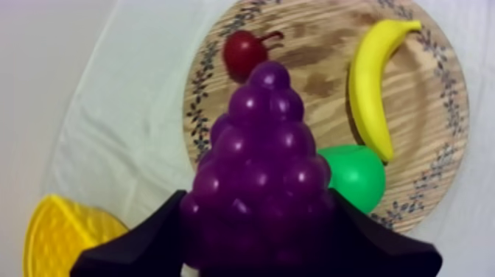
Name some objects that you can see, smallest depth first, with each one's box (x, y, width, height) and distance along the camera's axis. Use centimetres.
- green toy fruit: [318, 145, 67, 69]; 22.1 cm
- yellow toy banana: [348, 20, 73, 141]; 25.1 cm
- round wooden plate: [183, 0, 285, 233]; 25.8 cm
- red toy cherry: [223, 30, 61, 53]; 28.7 cm
- yellow plastic toy: [24, 195, 103, 82]; 33.1 cm

